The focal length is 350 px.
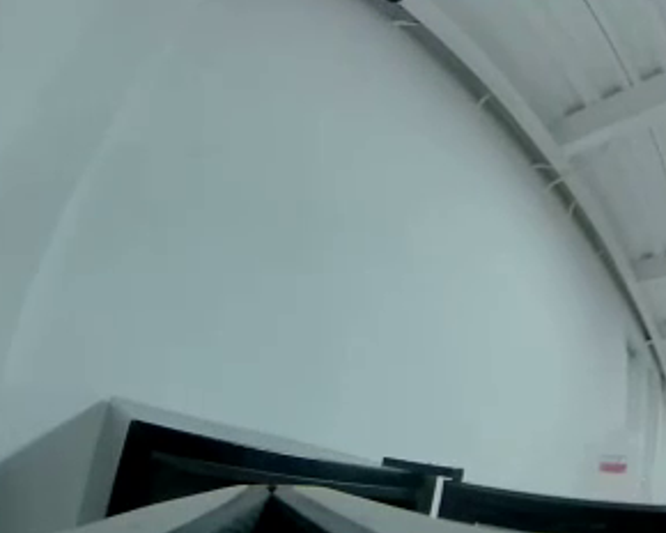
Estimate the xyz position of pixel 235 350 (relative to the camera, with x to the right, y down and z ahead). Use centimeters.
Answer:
(-19.5, 16.9, 66.4)

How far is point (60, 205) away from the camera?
0.50m

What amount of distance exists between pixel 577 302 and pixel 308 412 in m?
2.19

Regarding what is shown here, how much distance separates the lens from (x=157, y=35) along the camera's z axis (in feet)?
2.31

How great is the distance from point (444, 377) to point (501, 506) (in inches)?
30.25

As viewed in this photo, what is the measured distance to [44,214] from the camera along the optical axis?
479 mm

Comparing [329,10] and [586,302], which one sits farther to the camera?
[586,302]

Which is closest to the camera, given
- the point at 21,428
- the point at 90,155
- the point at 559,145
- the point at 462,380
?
the point at 21,428

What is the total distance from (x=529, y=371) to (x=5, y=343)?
1853 mm

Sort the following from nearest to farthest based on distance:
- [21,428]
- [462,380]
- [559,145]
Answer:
[21,428], [462,380], [559,145]

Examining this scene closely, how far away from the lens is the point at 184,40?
0.77 meters

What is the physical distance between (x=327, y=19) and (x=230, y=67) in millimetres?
569

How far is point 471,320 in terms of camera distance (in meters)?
1.26

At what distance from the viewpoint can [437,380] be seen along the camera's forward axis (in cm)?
106.2

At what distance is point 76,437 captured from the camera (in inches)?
16.88

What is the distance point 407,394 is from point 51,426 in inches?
34.57

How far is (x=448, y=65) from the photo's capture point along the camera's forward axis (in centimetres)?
169.7

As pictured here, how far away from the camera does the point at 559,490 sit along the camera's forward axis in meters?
1.62

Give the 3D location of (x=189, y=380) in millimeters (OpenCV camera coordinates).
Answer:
(-266, 213, 588)

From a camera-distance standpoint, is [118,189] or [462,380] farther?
[462,380]

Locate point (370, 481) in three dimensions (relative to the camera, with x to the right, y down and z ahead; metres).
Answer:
(0.053, 0.251, 0.368)

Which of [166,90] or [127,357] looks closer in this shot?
[127,357]

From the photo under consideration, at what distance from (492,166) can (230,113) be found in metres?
1.36
